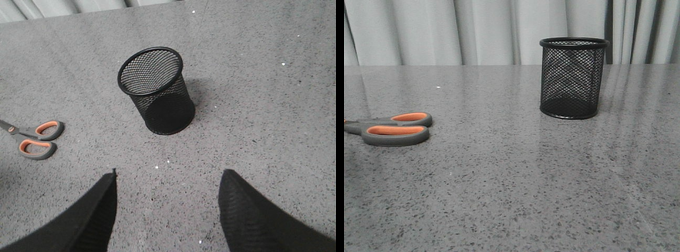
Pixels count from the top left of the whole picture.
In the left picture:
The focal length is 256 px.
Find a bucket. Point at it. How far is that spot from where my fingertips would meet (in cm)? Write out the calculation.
Where the fingertips would meet: at (171, 190), depth: about 11.7 cm
Bucket: at (158, 92), depth: about 30.4 cm
Forward = object depth - fingertip depth = 30.4 - 11.7 = 18.7 cm
Right of the fingertips: about -1.5 cm
Down from the fingertips: about -6.5 cm
Straight-line distance = sqrt(forward^2 + right^2 + down^2) = sqrt(18.7^2 + (-1.5)^2 + (-6.5)^2) = 19.9 cm
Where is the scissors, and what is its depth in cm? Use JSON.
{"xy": [36, 138], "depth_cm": 45.5}
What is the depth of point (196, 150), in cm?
35.2
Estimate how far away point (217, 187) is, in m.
0.314
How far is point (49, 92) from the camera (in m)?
0.526
